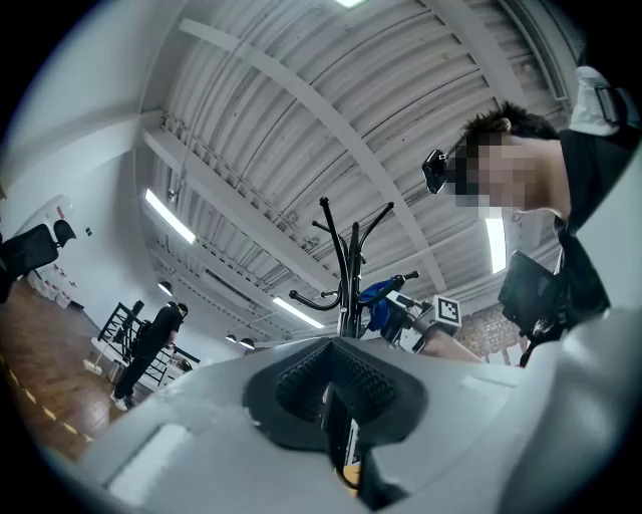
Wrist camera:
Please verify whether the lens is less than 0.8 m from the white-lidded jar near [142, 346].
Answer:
Not found
Where along the depth axis is the pole near [352, 281], counting from the camera in m? Roughly is fine. Digits only.
Answer:
0.4
